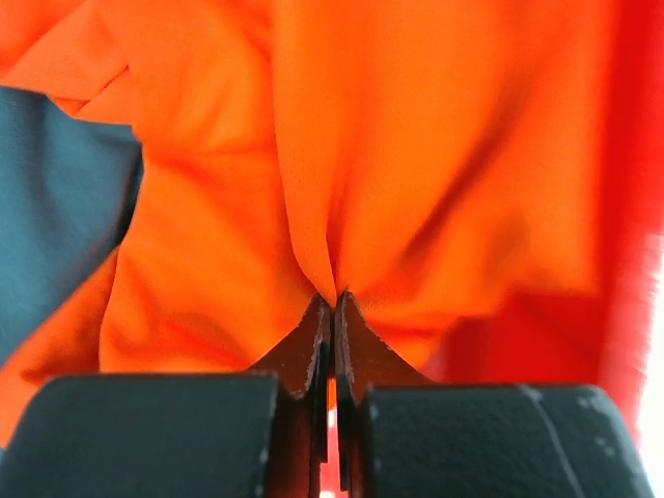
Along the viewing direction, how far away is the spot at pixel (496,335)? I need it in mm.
~148 mm
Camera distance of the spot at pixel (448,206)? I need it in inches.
~5.5 in
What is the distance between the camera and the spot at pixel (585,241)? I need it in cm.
~12.6 cm
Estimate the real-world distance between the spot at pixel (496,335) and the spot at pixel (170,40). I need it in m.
~0.149 m
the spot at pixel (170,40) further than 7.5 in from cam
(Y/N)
N
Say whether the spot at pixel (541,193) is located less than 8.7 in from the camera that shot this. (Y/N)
Y
